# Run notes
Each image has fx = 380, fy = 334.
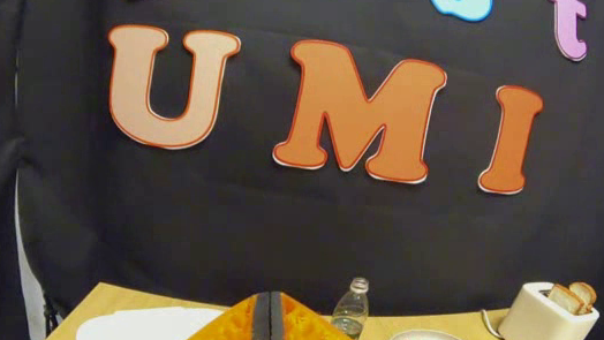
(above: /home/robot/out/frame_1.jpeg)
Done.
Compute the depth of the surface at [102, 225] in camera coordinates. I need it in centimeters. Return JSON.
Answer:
{"estimate_cm": 83.1}
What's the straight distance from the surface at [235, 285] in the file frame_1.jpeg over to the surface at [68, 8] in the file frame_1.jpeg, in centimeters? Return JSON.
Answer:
{"estimate_cm": 85.9}
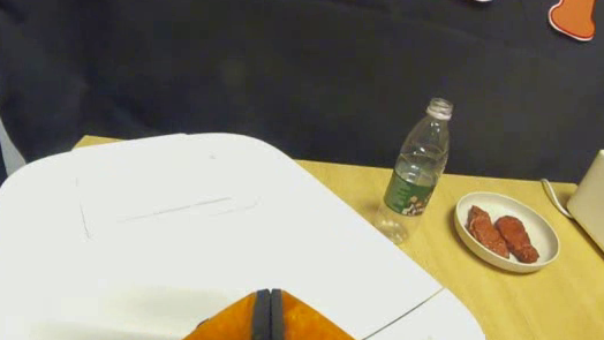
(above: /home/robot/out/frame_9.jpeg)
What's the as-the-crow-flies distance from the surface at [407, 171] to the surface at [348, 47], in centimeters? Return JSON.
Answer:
{"estimate_cm": 27.1}
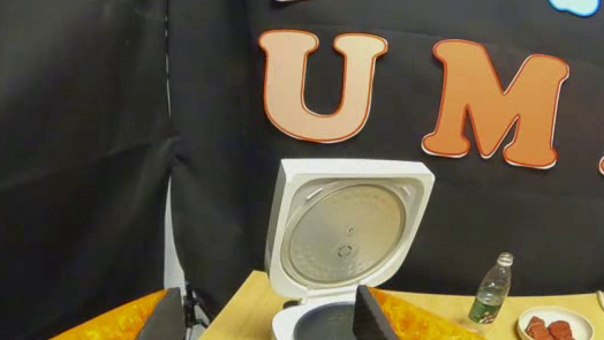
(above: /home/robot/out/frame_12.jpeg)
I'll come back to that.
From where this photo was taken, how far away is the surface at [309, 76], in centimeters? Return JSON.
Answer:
{"estimate_cm": 83.5}
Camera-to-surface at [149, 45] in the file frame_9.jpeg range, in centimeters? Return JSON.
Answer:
{"estimate_cm": 54.9}
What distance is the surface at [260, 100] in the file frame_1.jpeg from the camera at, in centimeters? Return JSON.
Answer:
{"estimate_cm": 71.5}
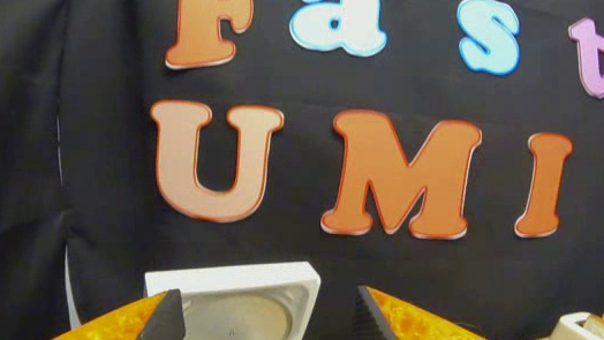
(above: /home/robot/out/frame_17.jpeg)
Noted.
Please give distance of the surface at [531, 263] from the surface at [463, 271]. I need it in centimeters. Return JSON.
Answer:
{"estimate_cm": 21.2}
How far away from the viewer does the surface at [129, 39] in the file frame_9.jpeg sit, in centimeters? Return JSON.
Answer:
{"estimate_cm": 54.6}
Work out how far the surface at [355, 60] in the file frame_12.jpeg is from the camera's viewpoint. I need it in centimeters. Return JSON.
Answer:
{"estimate_cm": 79.5}
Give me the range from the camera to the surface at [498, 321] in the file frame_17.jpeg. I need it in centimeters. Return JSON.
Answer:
{"estimate_cm": 82.4}
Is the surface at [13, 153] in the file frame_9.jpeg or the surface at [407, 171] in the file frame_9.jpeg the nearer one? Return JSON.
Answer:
{"estimate": "surface at [407, 171] in the file frame_9.jpeg"}
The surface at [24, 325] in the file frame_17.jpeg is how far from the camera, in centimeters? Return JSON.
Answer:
{"estimate_cm": 64.1}
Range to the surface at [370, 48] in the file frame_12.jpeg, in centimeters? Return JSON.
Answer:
{"estimate_cm": 78.1}
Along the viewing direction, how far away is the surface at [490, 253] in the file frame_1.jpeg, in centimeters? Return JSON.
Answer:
{"estimate_cm": 84.5}
